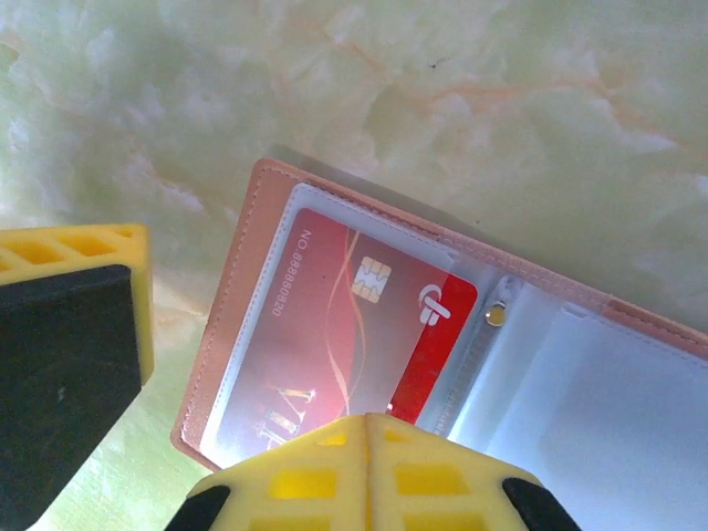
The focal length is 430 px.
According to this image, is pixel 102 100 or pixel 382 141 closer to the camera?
pixel 382 141

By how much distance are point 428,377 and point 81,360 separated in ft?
0.273

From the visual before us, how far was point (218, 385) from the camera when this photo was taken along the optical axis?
0.483 feet

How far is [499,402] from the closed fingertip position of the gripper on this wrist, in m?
0.043

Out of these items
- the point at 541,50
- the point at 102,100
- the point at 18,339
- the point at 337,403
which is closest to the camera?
the point at 18,339

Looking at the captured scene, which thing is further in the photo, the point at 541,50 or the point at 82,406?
the point at 541,50

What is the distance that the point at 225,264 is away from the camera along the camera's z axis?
143mm

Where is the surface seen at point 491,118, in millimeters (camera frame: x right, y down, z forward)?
(36, -39, 113)

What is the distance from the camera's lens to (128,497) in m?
0.167

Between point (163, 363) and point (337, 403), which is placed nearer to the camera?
point (337, 403)

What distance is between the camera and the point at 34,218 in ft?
0.558

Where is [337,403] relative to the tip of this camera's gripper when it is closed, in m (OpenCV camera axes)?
(-0.007, 0.004, 0.036)

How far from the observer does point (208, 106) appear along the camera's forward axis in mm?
140

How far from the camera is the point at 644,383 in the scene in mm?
106

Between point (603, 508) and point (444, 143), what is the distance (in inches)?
4.15

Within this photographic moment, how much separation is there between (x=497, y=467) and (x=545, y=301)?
5.6 cm

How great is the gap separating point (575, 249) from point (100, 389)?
11.6 cm

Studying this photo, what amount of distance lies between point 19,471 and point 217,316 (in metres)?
0.071

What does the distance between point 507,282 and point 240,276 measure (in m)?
0.083

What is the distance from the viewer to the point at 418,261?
0.387 ft

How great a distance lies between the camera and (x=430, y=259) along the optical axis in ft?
0.385

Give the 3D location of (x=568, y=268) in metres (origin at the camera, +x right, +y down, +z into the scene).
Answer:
(0.054, 0.001, 0.110)

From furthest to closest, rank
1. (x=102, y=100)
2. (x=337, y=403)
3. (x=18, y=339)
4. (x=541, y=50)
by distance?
(x=102, y=100) → (x=337, y=403) → (x=541, y=50) → (x=18, y=339)

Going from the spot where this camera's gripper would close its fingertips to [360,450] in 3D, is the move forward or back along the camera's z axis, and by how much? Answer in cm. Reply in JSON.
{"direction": "back", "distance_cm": 1.9}

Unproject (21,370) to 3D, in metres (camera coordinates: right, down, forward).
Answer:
(-0.056, 0.017, 0.071)

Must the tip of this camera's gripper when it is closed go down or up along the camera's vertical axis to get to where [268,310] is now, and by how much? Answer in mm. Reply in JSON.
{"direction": "up", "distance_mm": 23}

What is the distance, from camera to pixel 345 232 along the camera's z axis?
4.88 inches
